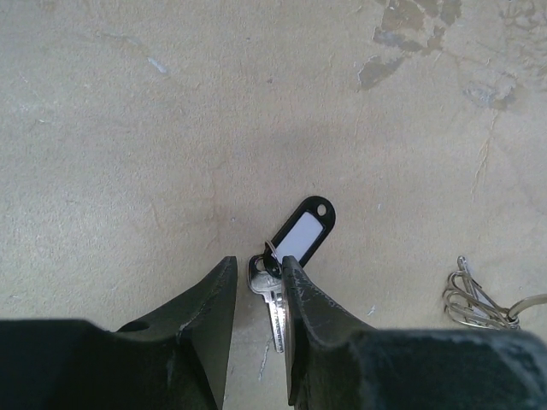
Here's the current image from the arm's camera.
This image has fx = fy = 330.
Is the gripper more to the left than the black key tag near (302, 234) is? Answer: yep
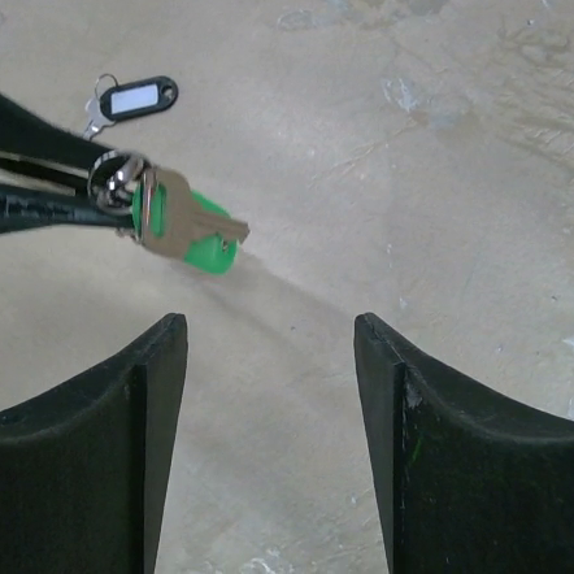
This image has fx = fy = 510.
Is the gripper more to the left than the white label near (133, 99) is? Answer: nope
